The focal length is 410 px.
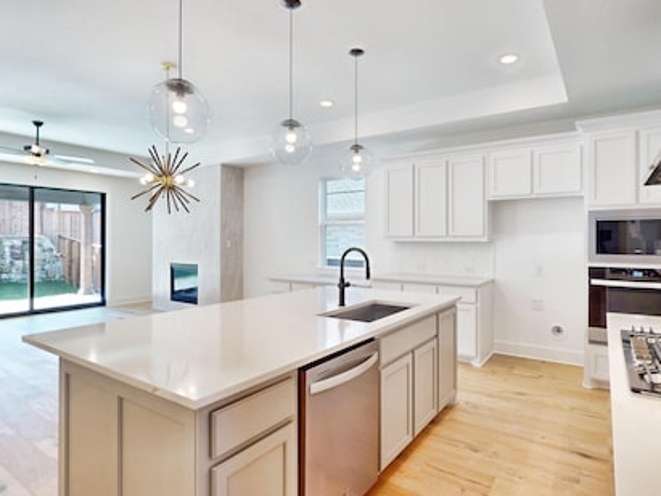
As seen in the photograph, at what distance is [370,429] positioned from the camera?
2122 mm

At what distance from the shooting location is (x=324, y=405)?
5.83 feet

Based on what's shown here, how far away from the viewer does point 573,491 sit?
211 cm

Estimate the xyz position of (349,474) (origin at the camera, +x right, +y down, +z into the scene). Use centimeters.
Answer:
(10, 107, 197)

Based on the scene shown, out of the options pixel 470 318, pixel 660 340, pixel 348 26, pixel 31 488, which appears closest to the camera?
pixel 660 340

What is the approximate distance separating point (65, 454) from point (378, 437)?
145cm

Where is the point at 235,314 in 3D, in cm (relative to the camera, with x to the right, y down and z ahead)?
(-55, 40, 252)

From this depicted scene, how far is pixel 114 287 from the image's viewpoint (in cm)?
838

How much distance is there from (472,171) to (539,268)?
129 cm

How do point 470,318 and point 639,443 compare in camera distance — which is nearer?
point 639,443

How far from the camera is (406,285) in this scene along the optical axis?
15.1ft

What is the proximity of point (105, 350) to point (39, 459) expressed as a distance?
1.54 m

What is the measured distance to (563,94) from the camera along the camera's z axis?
3500 millimetres

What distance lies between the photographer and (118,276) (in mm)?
8423

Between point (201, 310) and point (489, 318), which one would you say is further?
point (489, 318)

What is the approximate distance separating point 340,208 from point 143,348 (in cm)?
450

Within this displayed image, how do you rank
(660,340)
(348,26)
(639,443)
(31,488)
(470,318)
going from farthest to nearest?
(470,318), (348,26), (31,488), (660,340), (639,443)

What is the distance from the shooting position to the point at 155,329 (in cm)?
216

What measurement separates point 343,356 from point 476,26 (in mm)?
2465

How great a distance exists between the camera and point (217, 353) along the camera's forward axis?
5.59 feet

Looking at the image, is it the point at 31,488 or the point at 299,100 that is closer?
the point at 31,488

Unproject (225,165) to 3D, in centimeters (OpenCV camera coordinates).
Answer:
(-166, -135, 678)

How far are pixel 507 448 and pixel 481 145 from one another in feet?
9.79
